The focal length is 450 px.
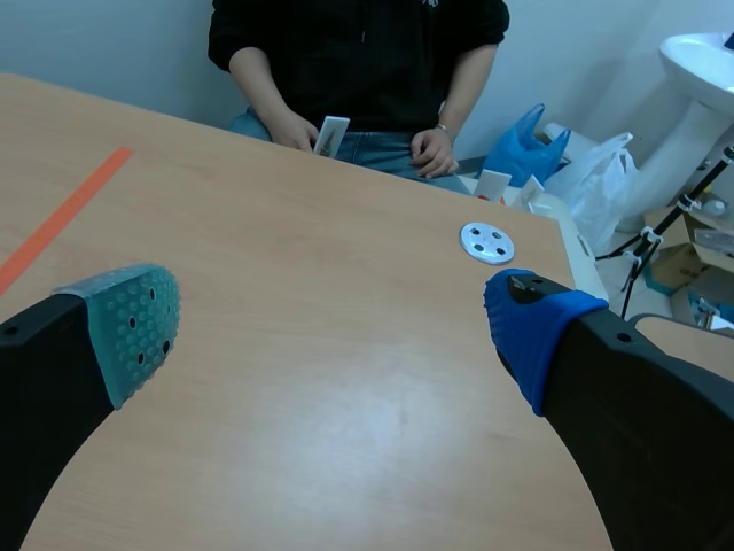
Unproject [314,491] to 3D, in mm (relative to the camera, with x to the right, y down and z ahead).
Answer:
(-44, 164, 335)

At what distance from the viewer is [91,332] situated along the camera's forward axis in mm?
92

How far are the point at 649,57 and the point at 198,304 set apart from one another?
2277 mm

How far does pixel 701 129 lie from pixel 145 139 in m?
1.969

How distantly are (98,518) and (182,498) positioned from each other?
52 millimetres

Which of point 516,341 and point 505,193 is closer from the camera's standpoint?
point 516,341

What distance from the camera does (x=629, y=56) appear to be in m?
1.966

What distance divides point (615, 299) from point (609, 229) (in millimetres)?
265

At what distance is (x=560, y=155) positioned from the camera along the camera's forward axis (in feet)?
5.535

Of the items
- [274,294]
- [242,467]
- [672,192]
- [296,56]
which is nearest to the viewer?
[242,467]

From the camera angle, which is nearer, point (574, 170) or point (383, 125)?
point (383, 125)

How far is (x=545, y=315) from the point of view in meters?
0.096

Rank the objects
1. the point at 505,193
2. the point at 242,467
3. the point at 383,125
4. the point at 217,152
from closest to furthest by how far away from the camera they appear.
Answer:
the point at 242,467, the point at 217,152, the point at 383,125, the point at 505,193

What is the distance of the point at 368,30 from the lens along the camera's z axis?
0.808 metres

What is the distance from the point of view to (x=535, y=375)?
0.099 m

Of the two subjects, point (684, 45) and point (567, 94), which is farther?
point (567, 94)

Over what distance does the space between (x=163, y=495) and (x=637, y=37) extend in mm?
2340

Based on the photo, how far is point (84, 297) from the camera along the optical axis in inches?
3.58

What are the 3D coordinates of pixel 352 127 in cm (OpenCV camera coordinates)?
(-4.2, -28.9, 89.5)

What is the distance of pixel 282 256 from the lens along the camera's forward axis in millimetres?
483

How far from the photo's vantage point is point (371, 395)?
39.8cm

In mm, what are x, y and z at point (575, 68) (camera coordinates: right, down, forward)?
(857, -871, 1892)

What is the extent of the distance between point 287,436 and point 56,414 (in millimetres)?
291
